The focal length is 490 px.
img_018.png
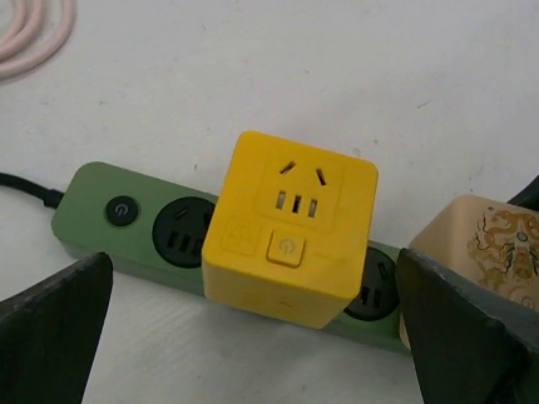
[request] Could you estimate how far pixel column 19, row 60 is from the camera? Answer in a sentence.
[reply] I'd estimate 29.1 centimetres.
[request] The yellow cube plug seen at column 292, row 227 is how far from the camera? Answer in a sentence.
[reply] It's 18.0 centimetres away.
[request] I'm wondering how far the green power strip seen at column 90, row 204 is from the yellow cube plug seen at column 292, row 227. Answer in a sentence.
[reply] It's about 11.6 centimetres.
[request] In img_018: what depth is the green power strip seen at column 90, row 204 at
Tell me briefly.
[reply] Looks like 24.3 centimetres.
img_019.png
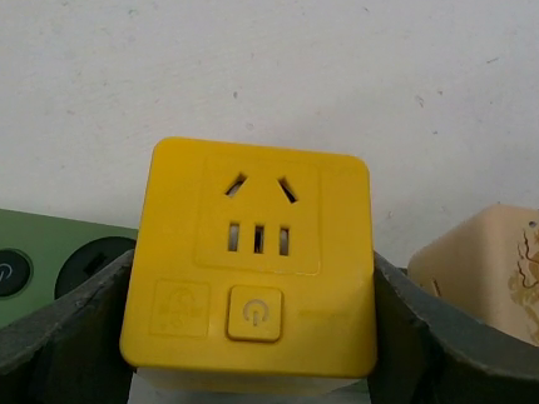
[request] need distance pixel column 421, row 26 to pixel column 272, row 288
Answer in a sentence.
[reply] I'd say 22.9 centimetres.
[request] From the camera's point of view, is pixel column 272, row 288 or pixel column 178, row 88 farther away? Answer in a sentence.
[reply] The farther one is pixel column 178, row 88.
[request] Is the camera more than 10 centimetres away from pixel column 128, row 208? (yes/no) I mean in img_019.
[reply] yes
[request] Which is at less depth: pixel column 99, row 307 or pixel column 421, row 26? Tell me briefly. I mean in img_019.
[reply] Should be pixel column 99, row 307.
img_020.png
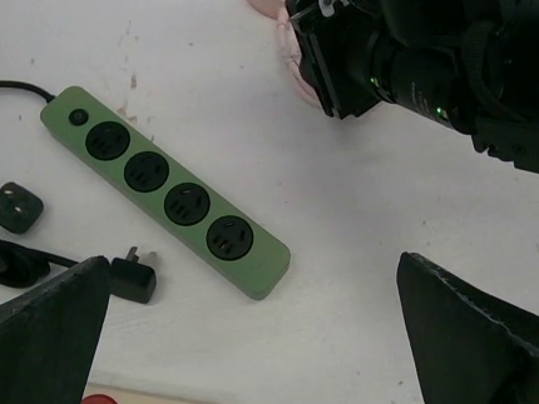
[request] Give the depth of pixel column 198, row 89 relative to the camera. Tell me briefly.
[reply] Looks like 46.4 centimetres.
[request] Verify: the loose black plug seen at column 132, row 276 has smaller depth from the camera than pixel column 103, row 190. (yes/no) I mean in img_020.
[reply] yes
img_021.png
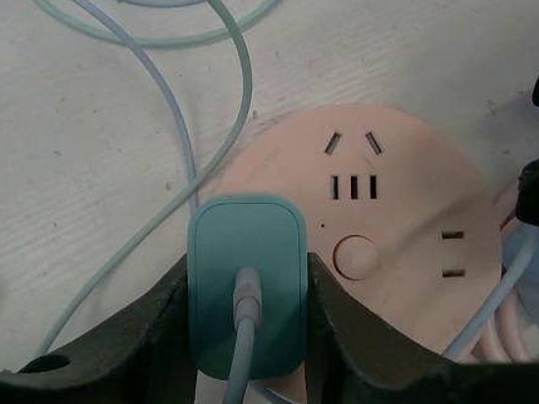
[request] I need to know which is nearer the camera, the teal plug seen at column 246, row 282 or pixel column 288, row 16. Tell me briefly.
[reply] Closer: the teal plug seen at column 246, row 282
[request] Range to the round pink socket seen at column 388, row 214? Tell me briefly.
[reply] Maybe 15.5 centimetres.
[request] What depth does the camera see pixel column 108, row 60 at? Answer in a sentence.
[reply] It's about 19.1 centimetres away.
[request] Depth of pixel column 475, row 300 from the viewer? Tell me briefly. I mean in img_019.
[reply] 13.6 centimetres.
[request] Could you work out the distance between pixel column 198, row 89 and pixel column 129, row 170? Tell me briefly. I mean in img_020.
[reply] Roughly 11.4 centimetres.
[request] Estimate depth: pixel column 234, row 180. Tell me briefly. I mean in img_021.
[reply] Approximately 15.3 centimetres.
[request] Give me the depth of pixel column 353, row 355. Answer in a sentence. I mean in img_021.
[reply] I'd say 7.6 centimetres.
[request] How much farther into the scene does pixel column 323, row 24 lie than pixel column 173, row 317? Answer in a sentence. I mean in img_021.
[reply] Pixel column 323, row 24 is farther by 9.5 centimetres.
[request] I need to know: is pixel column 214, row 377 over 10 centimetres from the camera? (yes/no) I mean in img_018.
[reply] yes
